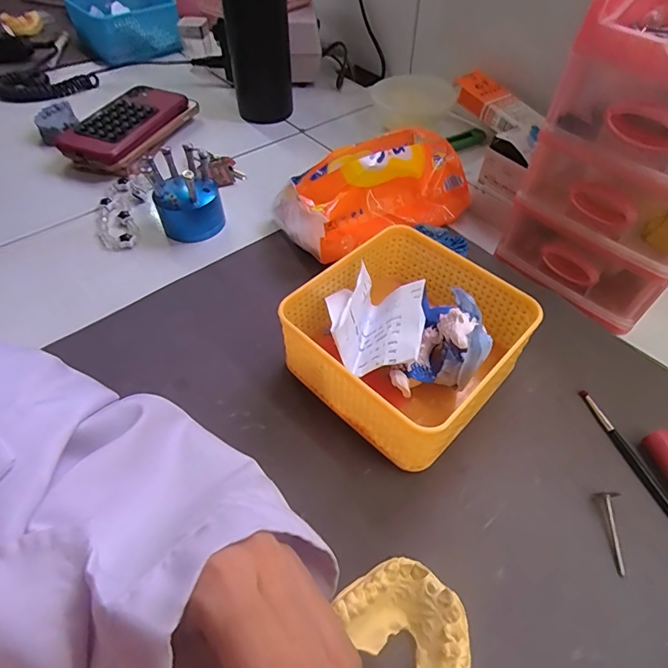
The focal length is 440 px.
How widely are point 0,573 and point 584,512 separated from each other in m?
0.30

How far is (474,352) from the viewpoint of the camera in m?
0.26

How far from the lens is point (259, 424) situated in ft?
1.00

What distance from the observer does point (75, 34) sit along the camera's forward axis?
30.55 inches

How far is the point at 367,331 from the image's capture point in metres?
0.33

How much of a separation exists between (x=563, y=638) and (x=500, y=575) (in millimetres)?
39

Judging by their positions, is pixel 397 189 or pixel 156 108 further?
pixel 156 108

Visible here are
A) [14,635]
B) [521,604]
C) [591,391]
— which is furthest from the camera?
[591,391]

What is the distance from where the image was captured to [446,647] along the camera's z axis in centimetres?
20.8

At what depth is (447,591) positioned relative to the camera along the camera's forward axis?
0.728 ft

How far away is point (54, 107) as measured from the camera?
1.810ft

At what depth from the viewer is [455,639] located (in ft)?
0.69

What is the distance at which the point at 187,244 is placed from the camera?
0.42 metres

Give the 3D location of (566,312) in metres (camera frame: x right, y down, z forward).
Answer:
(0.195, -0.018, 0.361)

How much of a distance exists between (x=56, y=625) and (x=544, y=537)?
244 millimetres

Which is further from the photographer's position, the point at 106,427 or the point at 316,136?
the point at 316,136

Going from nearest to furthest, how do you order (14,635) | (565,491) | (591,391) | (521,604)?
1. (14,635)
2. (521,604)
3. (565,491)
4. (591,391)

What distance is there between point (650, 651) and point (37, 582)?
0.29 m

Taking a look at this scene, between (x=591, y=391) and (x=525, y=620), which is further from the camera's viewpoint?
(x=591, y=391)

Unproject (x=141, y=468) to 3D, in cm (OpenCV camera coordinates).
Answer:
(-9.9, 7.0, 23.2)

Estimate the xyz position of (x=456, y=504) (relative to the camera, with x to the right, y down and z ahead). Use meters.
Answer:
(0.075, 0.104, 0.268)

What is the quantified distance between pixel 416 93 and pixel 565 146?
342mm

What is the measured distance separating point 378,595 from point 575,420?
18.0cm
